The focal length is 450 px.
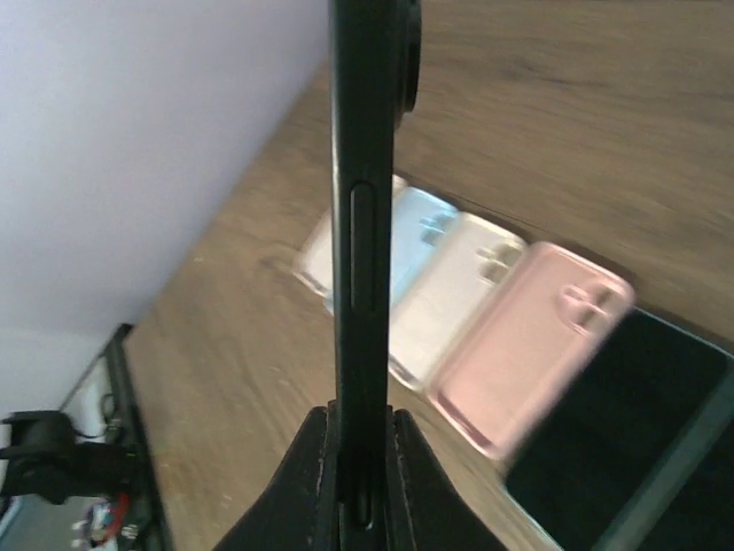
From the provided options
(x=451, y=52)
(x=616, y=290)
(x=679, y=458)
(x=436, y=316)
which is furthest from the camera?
(x=451, y=52)

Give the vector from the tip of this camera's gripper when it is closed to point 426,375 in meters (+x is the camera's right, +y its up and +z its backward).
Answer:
(0.048, -0.048, -0.270)

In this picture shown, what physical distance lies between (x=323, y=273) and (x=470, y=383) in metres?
0.224

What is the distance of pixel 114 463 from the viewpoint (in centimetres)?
54.8

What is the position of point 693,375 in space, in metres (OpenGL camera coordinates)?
(0.186, -0.057, -0.251)

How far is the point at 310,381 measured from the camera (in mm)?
451

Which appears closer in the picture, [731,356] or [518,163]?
[731,356]

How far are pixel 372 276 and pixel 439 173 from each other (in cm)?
41.3

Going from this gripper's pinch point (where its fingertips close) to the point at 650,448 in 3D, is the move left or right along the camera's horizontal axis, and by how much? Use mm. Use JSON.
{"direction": "right", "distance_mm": 160}

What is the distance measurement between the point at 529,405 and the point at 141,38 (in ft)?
2.272

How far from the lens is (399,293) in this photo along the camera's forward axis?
416 millimetres

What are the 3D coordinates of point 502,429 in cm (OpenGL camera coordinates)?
(9.6, -10.7, -30.8)

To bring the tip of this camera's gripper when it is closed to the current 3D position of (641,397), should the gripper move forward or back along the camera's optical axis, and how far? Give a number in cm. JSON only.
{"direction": "forward", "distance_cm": 16.8}

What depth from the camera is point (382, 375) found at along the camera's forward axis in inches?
2.72

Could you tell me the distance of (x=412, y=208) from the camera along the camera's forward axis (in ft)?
1.486

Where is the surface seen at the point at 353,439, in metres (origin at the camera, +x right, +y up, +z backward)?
(-0.002, -0.027, -0.073)

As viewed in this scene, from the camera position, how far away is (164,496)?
52.4 cm

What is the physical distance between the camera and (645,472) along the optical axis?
0.248m

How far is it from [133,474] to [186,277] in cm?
29.5

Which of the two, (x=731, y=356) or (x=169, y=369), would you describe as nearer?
(x=731, y=356)

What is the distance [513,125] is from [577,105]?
5.8 centimetres

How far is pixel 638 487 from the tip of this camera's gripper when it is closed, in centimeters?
23.0

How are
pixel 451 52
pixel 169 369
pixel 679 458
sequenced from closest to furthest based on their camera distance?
1. pixel 679 458
2. pixel 451 52
3. pixel 169 369

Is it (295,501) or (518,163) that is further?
(518,163)

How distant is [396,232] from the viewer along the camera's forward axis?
1.485 feet

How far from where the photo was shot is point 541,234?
35.7 cm

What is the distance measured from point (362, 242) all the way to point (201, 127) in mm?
762
